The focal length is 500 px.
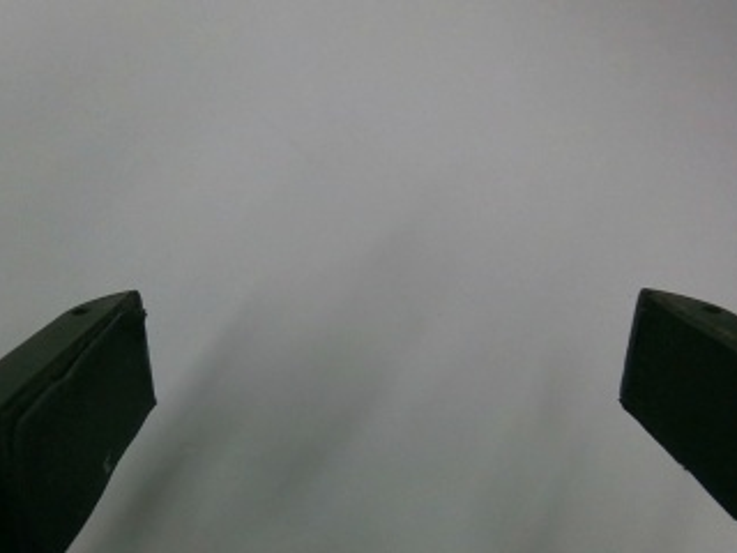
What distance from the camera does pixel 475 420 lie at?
147 millimetres

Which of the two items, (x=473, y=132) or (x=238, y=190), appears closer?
(x=238, y=190)

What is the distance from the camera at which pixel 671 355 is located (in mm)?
84

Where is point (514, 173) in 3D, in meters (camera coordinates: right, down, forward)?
(0.051, -0.036, 0.179)

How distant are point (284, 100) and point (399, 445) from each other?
11.4 cm

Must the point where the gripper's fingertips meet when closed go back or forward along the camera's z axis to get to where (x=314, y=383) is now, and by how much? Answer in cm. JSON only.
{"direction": "forward", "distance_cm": 2.4}

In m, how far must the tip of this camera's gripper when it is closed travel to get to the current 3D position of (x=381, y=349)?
0.035

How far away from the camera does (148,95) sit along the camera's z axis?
151 mm

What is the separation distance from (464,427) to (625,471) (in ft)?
0.174

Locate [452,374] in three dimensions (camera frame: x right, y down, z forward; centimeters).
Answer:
(2.4, 2.9, 15.0)

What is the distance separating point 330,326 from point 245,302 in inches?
0.99

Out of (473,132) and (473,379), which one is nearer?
(473,379)

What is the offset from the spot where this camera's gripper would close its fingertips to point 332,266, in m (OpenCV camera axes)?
(-0.013, -0.011, 0.036)

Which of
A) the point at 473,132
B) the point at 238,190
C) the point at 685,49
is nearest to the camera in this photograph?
the point at 238,190

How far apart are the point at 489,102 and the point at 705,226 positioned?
9.4 cm

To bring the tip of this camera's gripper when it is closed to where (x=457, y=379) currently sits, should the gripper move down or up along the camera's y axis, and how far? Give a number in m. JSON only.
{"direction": "down", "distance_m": 0.023}

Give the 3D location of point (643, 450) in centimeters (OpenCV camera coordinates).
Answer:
(8.5, 5.4, 15.9)

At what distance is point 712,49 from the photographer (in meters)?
0.227

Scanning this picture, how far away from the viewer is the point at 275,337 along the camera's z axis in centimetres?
13.9

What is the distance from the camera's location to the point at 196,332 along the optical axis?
0.439 ft

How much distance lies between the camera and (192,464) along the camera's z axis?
0.124 m

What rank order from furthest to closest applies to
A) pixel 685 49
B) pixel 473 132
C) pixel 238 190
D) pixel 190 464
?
1. pixel 685 49
2. pixel 473 132
3. pixel 238 190
4. pixel 190 464

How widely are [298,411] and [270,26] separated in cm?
13.0

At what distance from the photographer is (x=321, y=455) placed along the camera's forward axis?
0.437 ft

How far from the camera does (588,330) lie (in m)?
0.167

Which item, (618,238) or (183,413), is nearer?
(183,413)

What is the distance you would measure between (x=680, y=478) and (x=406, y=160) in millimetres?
132
